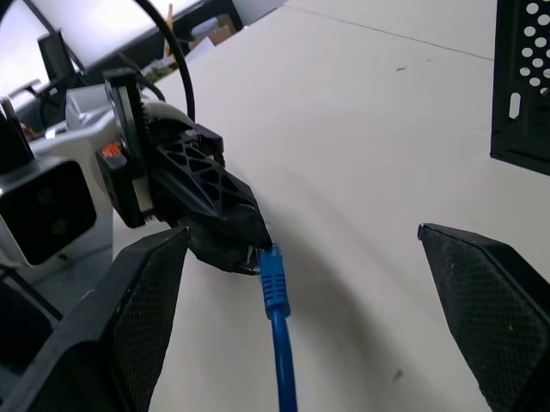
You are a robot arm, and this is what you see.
Determine whether pixel (426, 232) or pixel (322, 246) is closer to the camera. Tell me briefly.

Of pixel (426, 232) and pixel (322, 246), nearest the camera position is pixel (426, 232).

Where along the depth axis is pixel (282, 397), counting from the camera? Give it in cm. Tell me briefly.

Looking through the camera, pixel (282, 397) is about 10.2 cm away.

Pixel (519, 24) and pixel (284, 208): which is further from the camera? Tell me briefly.

Of pixel (519, 24) and pixel (284, 208), the more distant from the viewpoint is pixel (284, 208).

